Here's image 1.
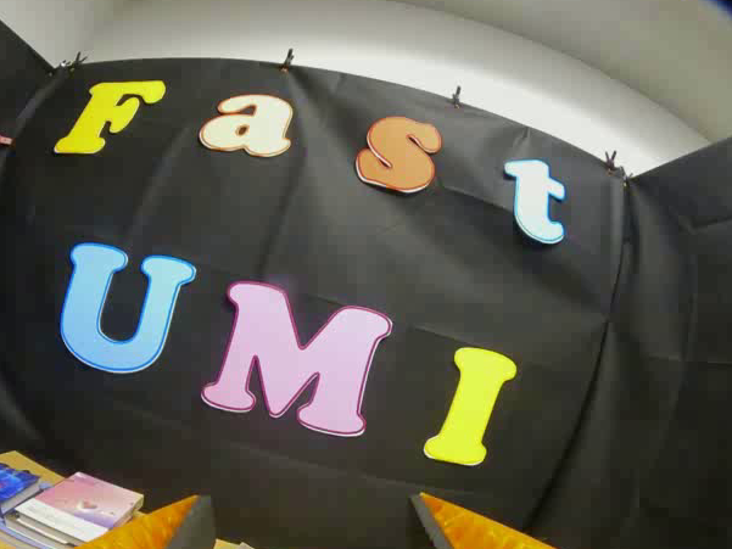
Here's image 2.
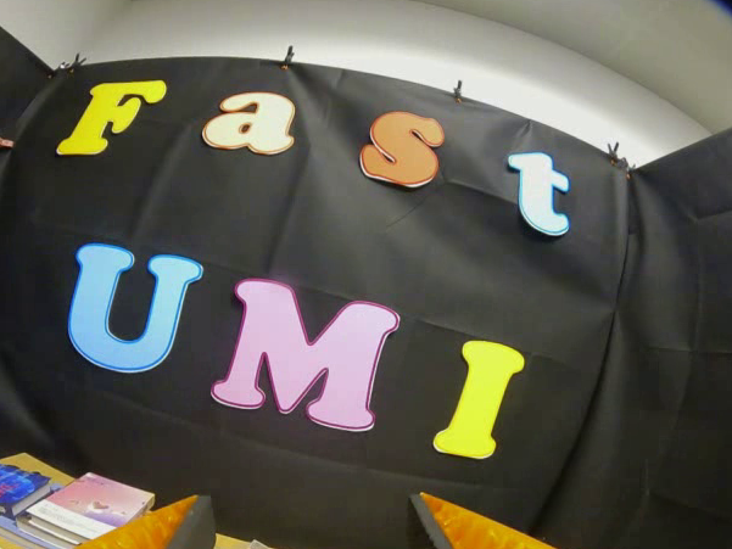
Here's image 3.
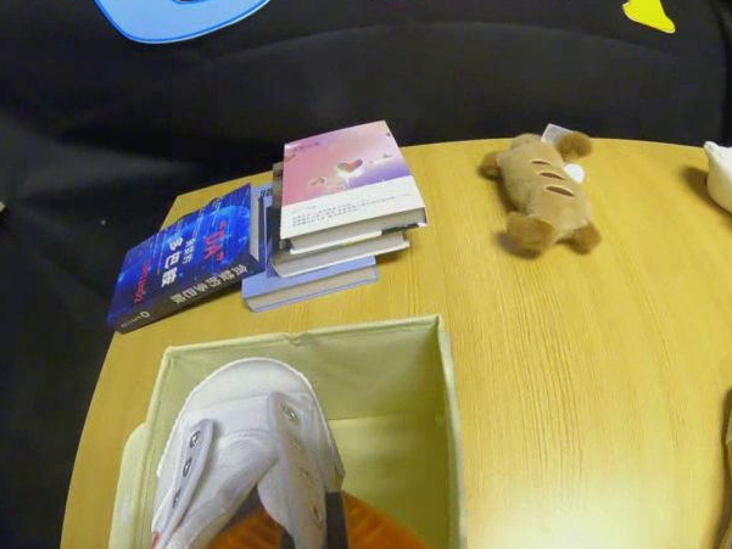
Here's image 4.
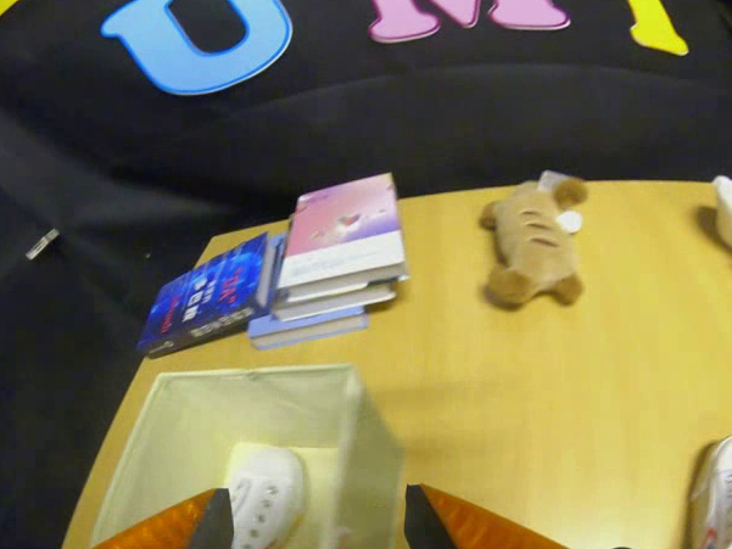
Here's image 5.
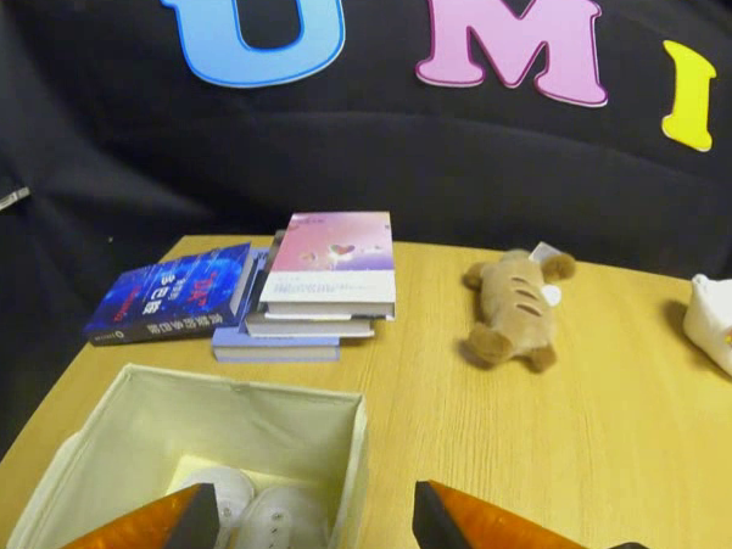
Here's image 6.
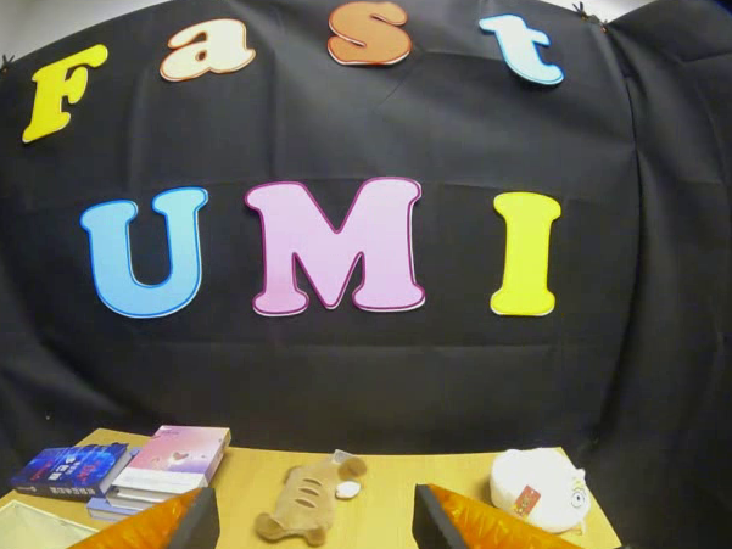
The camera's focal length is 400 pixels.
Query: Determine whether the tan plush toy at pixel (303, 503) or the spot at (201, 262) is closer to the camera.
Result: the tan plush toy at pixel (303, 503)
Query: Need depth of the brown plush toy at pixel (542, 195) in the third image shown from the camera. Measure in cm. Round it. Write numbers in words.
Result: forty-four centimetres
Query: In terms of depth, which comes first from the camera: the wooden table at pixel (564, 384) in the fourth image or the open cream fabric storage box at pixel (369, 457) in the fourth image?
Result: the open cream fabric storage box
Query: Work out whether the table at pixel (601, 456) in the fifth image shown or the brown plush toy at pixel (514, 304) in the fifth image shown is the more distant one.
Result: the brown plush toy
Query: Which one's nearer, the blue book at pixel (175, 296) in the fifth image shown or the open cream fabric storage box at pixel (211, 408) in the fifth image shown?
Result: the open cream fabric storage box
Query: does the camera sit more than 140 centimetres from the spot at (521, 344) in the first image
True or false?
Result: false
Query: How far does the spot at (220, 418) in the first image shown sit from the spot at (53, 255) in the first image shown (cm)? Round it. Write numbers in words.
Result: sixty-three centimetres
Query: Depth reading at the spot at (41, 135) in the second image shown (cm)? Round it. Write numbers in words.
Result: eighty-five centimetres
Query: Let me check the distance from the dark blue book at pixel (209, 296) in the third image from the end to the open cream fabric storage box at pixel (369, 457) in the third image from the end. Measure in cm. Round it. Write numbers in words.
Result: forty-two centimetres
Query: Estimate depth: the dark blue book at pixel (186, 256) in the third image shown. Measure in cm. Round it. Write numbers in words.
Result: fifty-one centimetres
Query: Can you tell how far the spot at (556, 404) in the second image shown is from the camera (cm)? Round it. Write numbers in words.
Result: eighty-five centimetres
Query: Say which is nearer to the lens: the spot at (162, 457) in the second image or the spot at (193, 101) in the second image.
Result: the spot at (162, 457) in the second image
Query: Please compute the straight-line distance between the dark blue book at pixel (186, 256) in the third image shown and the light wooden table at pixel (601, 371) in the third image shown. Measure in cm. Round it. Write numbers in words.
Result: fifty-three centimetres
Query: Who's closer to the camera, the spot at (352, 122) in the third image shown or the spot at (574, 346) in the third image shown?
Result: the spot at (574, 346) in the third image shown
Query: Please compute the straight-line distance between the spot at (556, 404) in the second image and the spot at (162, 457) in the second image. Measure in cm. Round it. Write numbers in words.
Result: ninety-three centimetres
